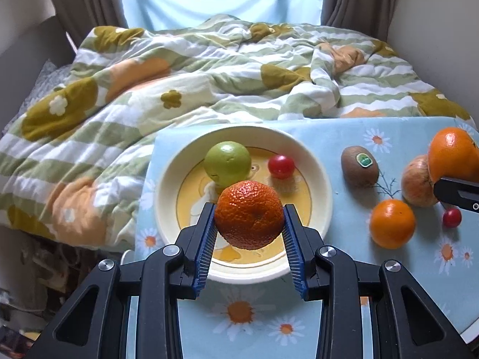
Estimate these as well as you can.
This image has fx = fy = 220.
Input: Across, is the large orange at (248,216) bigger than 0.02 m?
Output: yes
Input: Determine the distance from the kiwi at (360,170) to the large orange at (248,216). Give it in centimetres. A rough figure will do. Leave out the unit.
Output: 21
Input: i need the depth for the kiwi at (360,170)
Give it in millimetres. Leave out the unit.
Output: 252
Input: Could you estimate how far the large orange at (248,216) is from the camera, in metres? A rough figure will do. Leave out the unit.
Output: 0.10
